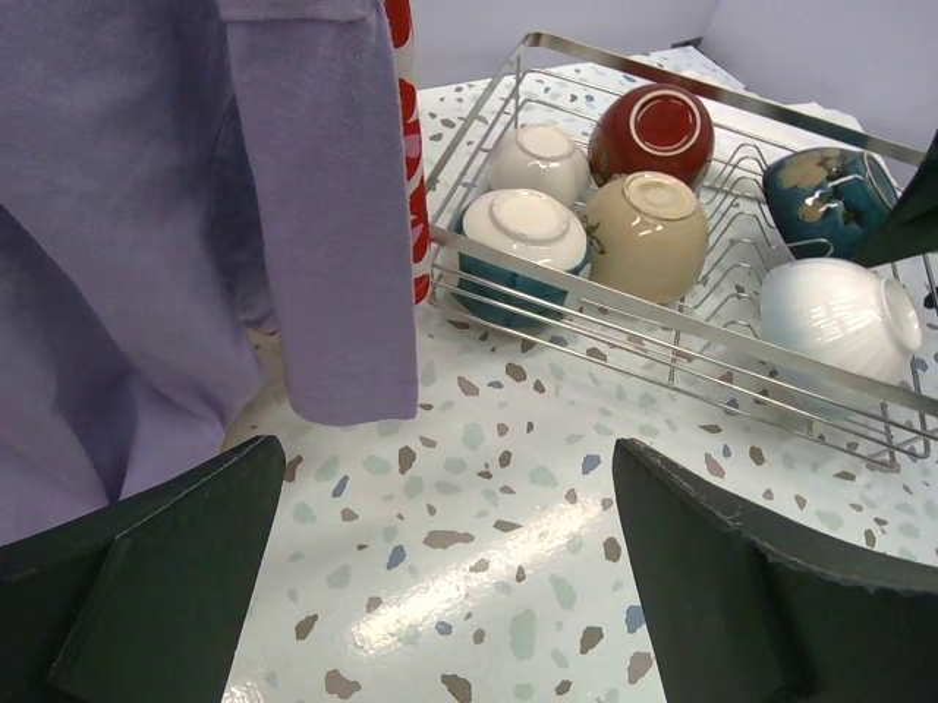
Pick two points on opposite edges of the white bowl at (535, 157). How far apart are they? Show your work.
Physical size ≈ 8.8 cm
Edges: (494, 150), (589, 174)
Size in pixels = √((589 − 494)² + (174 − 150)²) = 98 px
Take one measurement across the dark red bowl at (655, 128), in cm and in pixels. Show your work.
Physical size ≈ 10.2 cm
Edges: (593, 134), (713, 136)
Size in pixels = √((713 − 593)² + (136 − 134)²) = 120 px
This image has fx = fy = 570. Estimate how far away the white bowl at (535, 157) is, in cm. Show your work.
Distance = focal length × physical size ÷ size in pixels = 570 × 8.8 ÷ 98 = 51.2 cm
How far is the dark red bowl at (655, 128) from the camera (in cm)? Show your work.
Distance = focal length × physical size ÷ size in pixels = 570 × 10.2 ÷ 120 = 48.5 cm
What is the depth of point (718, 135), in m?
0.655
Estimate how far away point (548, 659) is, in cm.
32.4
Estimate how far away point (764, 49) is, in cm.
80.5
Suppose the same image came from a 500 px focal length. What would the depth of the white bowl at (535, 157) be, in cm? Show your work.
Distance = focal length × physical size ÷ size in pixels = 500 × 8.8 ÷ 98 = 44.9 cm
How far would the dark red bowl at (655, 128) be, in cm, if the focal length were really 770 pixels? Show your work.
Distance = focal length × physical size ÷ size in pixels = 770 × 10.2 ÷ 120 = 65.4 cm
